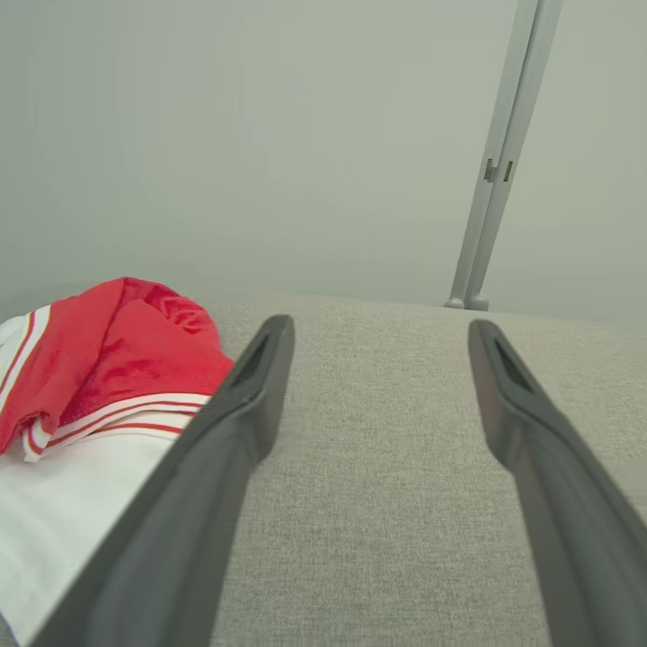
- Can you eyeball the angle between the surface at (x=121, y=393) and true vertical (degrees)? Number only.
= 73
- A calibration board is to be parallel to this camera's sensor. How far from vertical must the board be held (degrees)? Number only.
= 32
